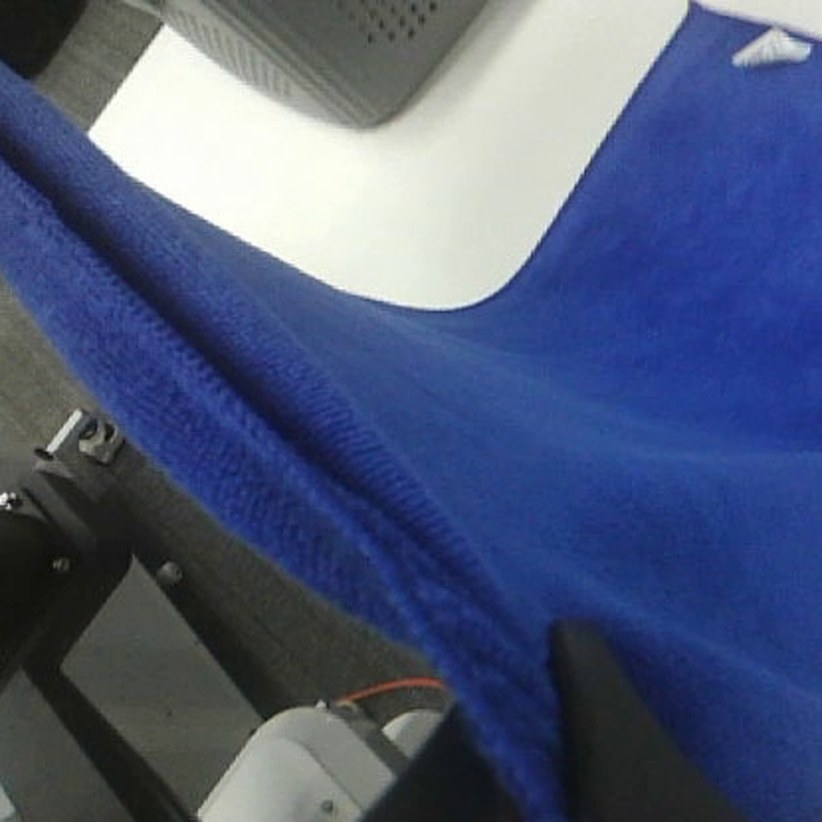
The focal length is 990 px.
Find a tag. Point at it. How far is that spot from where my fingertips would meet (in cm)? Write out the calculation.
Where the fingertips would meet: at (538, 698), depth ≈ 12.0 cm
Tag: at (771, 52), depth ≈ 51.7 cm
Ahead = object depth - fingertip depth = 51.7 - 12.0 = 39.7 cm
Right of the fingertips ≈ 12.1 cm
Down from the fingertips ≈ -23.3 cm
Straight-line distance = √(ahead² + right² + down²) = √(39.7² + 12.1² + (-23.3)²) = 47.6 cm
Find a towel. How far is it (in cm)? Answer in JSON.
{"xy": [795, 395], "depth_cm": 45.6}
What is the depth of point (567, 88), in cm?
57.9
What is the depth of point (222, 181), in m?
0.685
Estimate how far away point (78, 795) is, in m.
0.581
